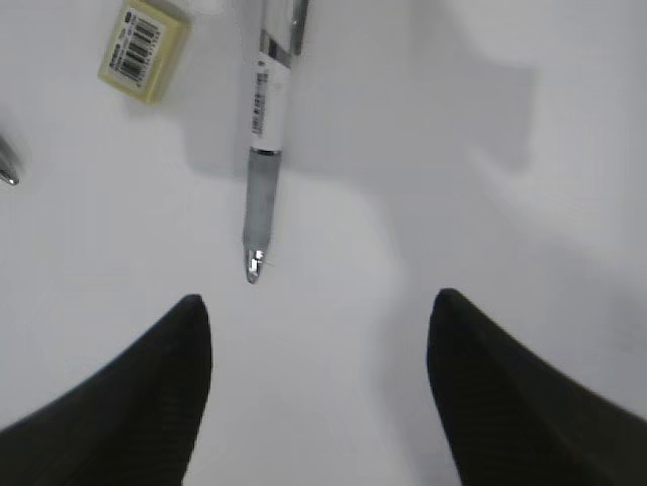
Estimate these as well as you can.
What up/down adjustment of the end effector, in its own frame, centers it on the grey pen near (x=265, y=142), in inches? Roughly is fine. Shift 1 inch up.
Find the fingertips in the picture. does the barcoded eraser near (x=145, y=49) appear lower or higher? The barcoded eraser near (x=145, y=49) is higher in the picture.
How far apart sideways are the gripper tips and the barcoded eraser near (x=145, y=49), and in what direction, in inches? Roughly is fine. I'd say 2 inches to the left.
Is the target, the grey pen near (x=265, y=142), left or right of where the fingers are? From what I can see, left.
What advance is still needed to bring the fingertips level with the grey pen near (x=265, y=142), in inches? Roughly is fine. Still 3 inches.
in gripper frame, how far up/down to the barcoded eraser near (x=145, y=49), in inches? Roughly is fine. Move the gripper 2 inches up.
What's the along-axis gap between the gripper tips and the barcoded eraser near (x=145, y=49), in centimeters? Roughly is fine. Estimated 8 centimeters.
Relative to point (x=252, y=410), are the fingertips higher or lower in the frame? The fingertips are higher in the frame.
